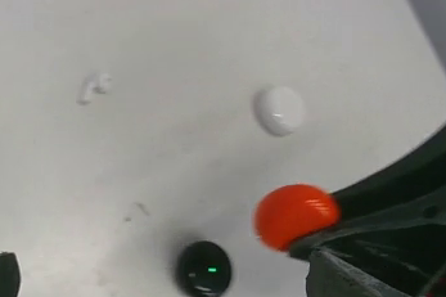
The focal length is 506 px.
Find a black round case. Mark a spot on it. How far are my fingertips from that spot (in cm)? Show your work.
Where the fingertips would meet: pixel (157, 261), depth ≈ 14.9 cm
Black round case: pixel (204, 270), depth ≈ 40.0 cm
Forward = object depth − fingertip depth = 40.0 − 14.9 = 25.1 cm
Right of the fingertips ≈ 3.8 cm
Down from the fingertips ≈ 3.8 cm
Total distance = √(forward² + right² + down²) = √(25.1² + 3.8² + 3.8²) = 25.7 cm
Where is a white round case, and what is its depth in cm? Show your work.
Position in the image: (279, 109)
Edges: (278, 86), (278, 136)
Apparent span = 136 − 86 = 50 px
Real span ≈ 5.0 cm
Distance = focal length × real span ÷ apparent span = 506 × 5.0 ÷ 50 = 50.6 cm
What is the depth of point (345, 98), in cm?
54.9
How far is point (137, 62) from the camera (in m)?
0.437
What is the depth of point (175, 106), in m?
0.446
